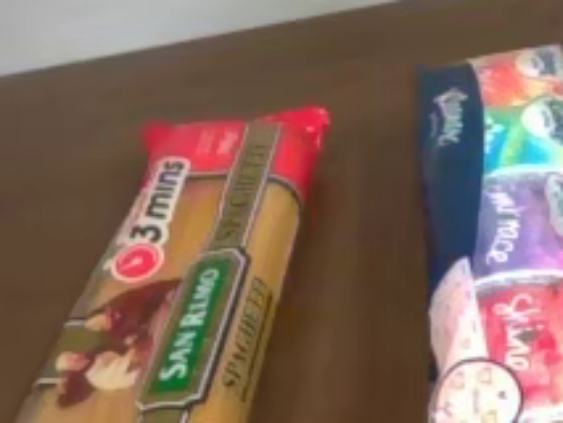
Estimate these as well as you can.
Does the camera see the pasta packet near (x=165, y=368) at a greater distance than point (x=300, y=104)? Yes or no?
no
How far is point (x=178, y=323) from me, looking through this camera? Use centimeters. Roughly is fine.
34 cm
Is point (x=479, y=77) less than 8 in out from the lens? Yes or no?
no
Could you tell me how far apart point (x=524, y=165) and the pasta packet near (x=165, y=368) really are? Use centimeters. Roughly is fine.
15 cm
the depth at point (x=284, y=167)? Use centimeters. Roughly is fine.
41 cm
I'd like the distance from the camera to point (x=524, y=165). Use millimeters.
312 mm
